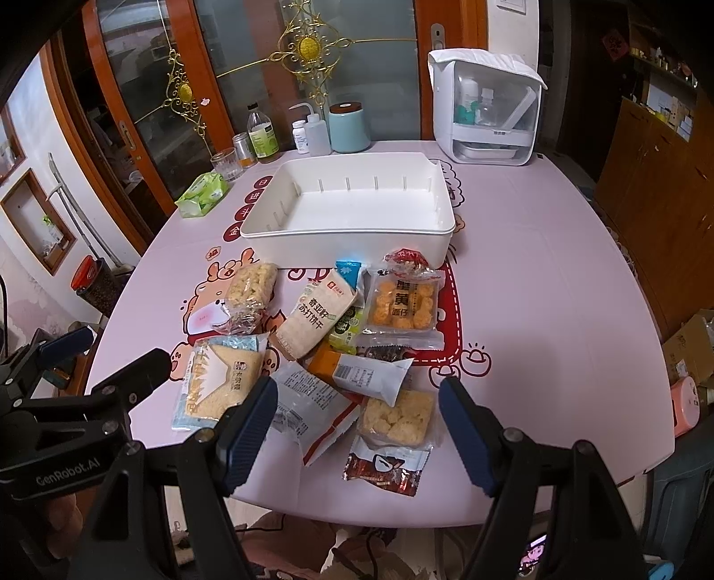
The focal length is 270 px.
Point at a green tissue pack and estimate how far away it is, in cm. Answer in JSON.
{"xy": [201, 194], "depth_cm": 58.0}
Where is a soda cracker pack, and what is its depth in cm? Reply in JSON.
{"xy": [316, 320], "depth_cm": 33.2}
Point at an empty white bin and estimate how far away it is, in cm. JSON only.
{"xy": [347, 246], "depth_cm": 36.6}
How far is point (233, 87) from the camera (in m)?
0.557
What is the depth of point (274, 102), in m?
0.619
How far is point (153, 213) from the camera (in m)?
1.110
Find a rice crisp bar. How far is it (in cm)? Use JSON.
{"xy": [249, 286], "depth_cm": 37.0}
